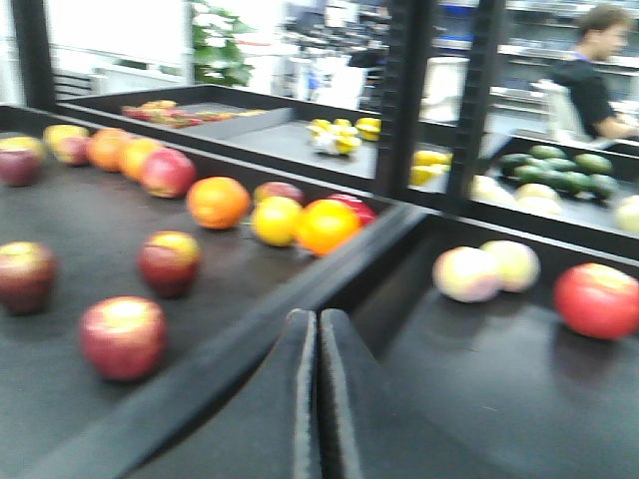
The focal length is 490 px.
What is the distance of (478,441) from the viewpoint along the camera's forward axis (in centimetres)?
47.2

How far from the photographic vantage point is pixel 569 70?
247.8 centimetres

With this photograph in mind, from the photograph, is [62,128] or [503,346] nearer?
[503,346]

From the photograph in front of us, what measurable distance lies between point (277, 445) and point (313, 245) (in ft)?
2.345

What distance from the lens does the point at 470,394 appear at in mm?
533

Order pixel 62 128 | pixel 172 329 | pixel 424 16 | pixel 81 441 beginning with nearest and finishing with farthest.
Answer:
1. pixel 81 441
2. pixel 172 329
3. pixel 424 16
4. pixel 62 128

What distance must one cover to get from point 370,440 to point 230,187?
0.808 m

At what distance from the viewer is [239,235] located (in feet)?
2.835

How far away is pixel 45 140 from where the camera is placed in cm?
131.8

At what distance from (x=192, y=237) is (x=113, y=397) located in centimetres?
38.7

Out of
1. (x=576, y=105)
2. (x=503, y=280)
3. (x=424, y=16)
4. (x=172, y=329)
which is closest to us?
(x=172, y=329)

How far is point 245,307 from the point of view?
64.8 cm

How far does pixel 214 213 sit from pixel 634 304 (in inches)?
24.50

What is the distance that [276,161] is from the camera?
43.82 inches

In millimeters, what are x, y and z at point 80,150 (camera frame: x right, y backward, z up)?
(-533, -1121, 168)

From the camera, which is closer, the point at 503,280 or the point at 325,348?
the point at 325,348

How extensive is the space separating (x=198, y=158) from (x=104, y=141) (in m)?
0.211

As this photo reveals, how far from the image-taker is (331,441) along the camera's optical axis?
0.278 ft

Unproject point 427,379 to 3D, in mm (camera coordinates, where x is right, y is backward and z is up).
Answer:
(123, -549, -172)

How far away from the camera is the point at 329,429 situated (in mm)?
89

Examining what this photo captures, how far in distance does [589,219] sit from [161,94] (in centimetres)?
147.6

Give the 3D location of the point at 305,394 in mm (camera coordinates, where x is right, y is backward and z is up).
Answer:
(-2, -81, -28)

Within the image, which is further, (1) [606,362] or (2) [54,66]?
(2) [54,66]
